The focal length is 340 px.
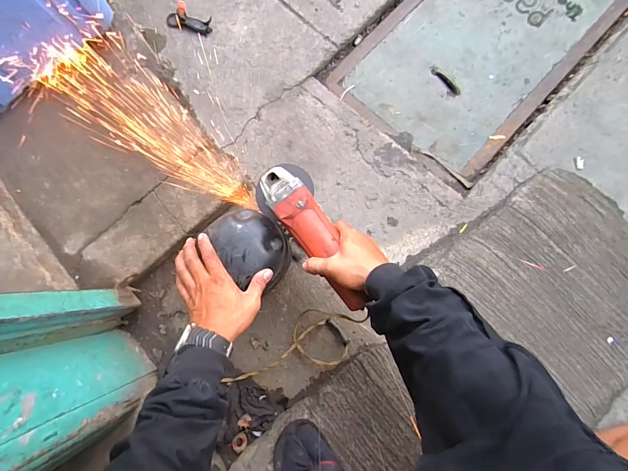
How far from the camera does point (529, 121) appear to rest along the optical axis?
0.94 meters

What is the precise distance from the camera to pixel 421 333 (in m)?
0.38

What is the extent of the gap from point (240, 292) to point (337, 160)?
504mm

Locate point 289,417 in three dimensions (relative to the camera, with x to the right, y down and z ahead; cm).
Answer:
(-4.5, 34.2, 64.0)

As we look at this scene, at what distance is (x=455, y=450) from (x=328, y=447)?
0.32 meters

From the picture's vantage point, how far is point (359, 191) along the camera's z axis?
2.853 ft

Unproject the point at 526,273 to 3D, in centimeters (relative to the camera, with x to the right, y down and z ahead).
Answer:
(47.3, 8.5, 76.3)

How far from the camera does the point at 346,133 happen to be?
90.1cm

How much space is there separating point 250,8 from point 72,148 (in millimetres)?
655

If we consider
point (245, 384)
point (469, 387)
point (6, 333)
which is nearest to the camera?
point (469, 387)

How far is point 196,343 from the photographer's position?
44.2 cm

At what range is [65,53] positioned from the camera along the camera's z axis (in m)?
0.71

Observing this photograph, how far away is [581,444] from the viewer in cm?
27.6

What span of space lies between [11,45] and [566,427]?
39.09 inches

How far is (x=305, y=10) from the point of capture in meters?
1.00

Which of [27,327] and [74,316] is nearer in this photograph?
[27,327]

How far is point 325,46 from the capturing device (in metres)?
0.97

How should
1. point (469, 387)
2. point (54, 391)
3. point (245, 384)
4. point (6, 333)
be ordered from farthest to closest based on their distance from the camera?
point (245, 384) → point (54, 391) → point (6, 333) → point (469, 387)

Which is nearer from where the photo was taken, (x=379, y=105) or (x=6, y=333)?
(x=6, y=333)

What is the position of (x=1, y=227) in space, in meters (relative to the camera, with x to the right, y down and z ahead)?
(-0.586, -0.016, 0.642)

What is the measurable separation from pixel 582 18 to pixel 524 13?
177 millimetres

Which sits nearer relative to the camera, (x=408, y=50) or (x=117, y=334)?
(x=117, y=334)

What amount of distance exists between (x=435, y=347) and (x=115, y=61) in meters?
0.85
